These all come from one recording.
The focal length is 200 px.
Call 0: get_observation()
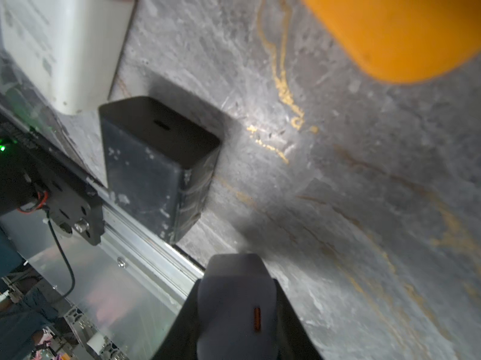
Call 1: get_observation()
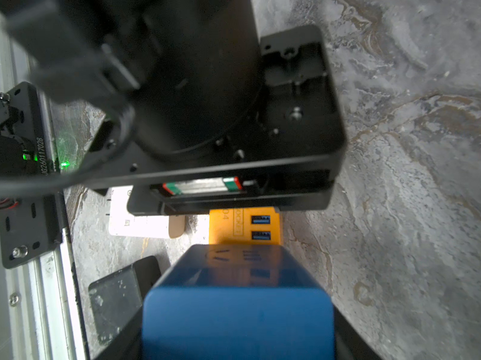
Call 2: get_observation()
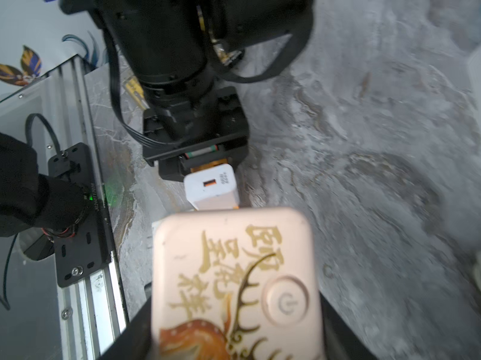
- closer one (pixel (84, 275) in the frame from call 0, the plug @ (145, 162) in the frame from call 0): The plug @ (145, 162) in the frame from call 0
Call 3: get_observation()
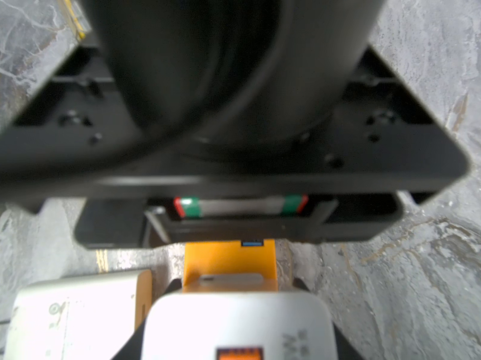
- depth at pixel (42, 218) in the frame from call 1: 20.9 cm
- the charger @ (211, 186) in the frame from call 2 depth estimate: 19.4 cm
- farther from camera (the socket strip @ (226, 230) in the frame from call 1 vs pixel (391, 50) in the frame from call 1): Pixel (391, 50) in the frame from call 1
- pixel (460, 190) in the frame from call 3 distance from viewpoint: 16.8 cm
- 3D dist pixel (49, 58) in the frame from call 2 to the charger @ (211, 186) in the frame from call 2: 46.8 cm
